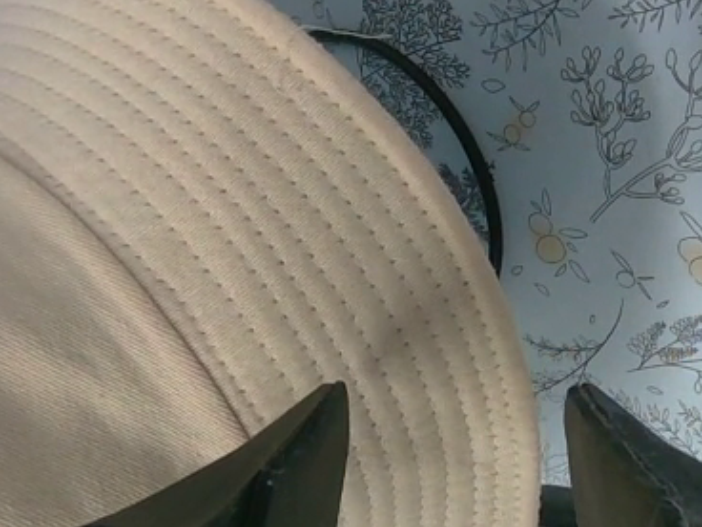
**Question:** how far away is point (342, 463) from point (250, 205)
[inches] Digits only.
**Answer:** 2.2

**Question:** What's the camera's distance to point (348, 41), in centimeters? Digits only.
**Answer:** 29.5

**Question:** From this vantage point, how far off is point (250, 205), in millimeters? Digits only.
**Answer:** 158

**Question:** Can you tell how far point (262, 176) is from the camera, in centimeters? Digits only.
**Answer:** 15.8

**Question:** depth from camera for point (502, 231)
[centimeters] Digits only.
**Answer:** 27.8

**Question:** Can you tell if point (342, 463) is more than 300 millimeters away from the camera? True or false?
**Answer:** False.

